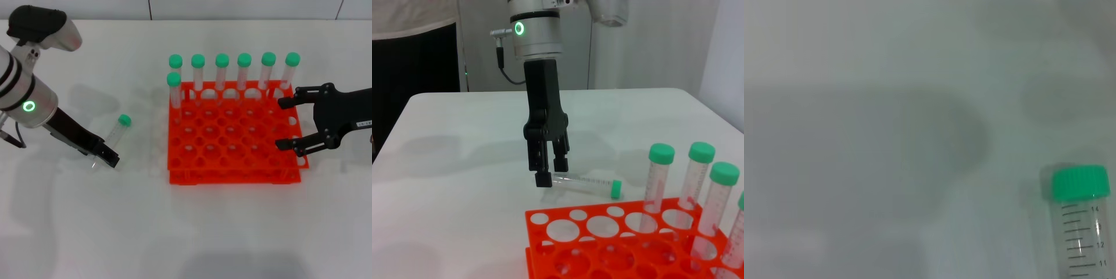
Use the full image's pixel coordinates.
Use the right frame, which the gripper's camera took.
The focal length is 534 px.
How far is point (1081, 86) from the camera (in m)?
0.217
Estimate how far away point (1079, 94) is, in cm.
21.7
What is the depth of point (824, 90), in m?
0.192
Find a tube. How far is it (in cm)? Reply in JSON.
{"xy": [1086, 271], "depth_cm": 19.5}
